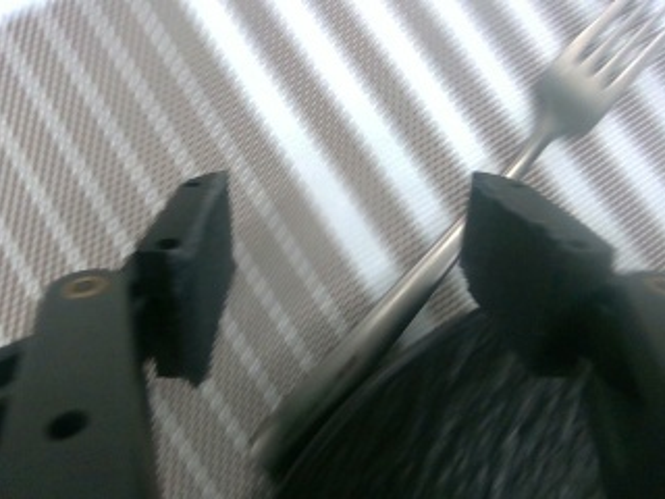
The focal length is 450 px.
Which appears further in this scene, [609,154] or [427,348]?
[609,154]

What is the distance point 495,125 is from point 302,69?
6.3cm

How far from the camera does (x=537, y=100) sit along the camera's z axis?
14.6 centimetres

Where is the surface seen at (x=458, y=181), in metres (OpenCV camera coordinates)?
(0.038, -0.020, 0.138)

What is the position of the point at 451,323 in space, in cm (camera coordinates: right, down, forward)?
(2.8, 1.7, 10.6)

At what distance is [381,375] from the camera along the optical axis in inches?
4.02

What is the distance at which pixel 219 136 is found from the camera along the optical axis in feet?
0.43

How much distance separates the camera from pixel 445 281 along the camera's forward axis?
131mm

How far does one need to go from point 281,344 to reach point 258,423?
0.070 ft

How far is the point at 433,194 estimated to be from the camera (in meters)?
0.14

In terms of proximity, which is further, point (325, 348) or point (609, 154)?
point (609, 154)

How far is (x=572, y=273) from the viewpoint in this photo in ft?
0.25

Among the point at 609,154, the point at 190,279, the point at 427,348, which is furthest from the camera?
the point at 609,154

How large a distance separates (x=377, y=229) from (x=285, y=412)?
0.185 feet

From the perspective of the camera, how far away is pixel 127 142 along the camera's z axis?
12.6 cm

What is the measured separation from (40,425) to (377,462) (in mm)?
73

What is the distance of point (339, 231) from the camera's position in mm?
130

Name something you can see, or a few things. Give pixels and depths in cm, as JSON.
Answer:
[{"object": "metal fork", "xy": [568, 107], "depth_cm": 14.7}, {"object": "striped placemat", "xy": [36, 136], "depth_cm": 12.2}, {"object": "dark round bowl", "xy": [462, 427], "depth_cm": 10.9}]
